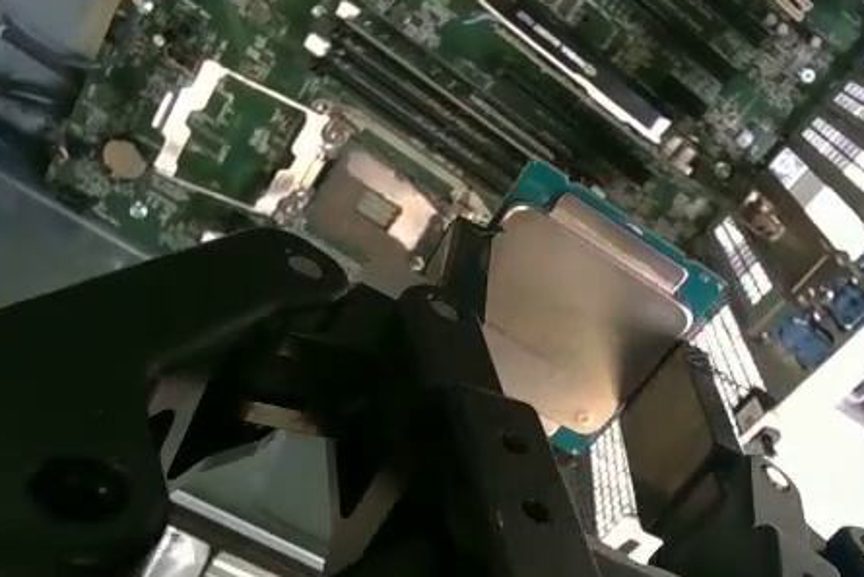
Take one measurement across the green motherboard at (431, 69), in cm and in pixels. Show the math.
Real size ≈ 34.9 cm
Edge pixels: (96, 69), (830, 69)
Apparent size = 830 − 96 = 734 px
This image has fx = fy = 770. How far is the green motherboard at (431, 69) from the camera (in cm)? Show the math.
Distance = focal length × real size ÷ apparent size = 770 × 34.9 ÷ 734 = 36.6 cm
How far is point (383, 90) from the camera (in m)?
0.36
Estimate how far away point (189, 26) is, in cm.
35.1
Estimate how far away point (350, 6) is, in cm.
33.1
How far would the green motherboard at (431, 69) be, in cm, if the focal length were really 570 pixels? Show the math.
Distance = focal length × real size ÷ apparent size = 570 × 34.9 ÷ 734 = 27.1 cm
